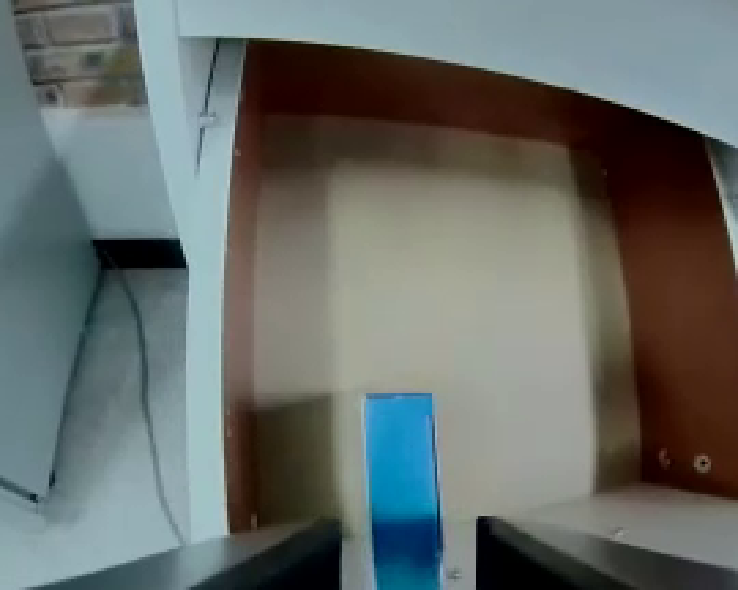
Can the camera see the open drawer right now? Yes.
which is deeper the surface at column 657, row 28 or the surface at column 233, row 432 surface at column 233, row 432
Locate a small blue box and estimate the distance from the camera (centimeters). column 400, row 465, 11.5 centimetres
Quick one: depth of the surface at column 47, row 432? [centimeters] 58.9
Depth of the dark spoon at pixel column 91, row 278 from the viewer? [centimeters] Not in this picture.
